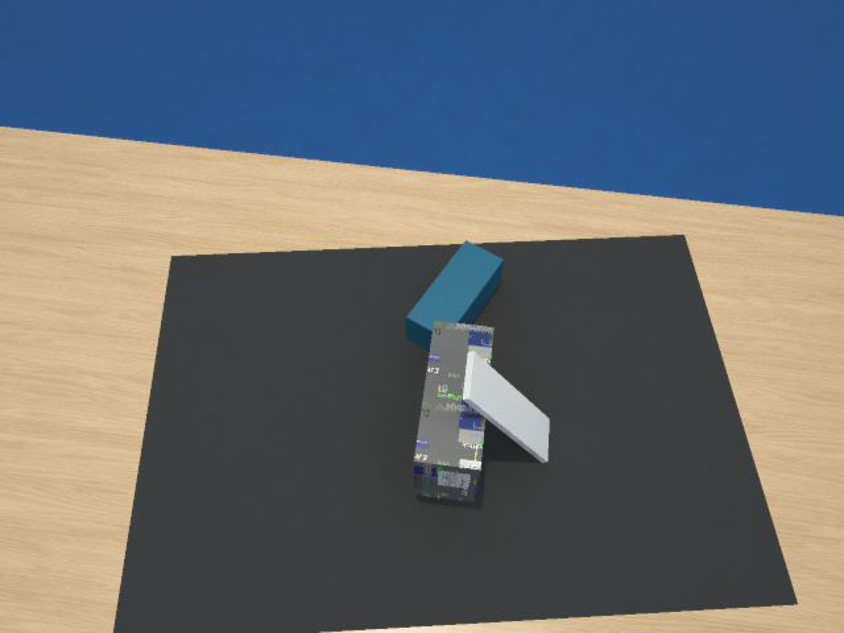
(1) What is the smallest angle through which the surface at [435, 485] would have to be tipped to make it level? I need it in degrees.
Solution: 90°
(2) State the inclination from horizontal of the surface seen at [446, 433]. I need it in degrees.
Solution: 0°
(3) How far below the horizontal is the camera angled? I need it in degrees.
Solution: 58°
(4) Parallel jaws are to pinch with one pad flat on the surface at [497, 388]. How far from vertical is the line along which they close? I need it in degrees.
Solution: 55°
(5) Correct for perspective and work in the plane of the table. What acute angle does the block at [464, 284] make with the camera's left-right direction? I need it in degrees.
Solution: 57°
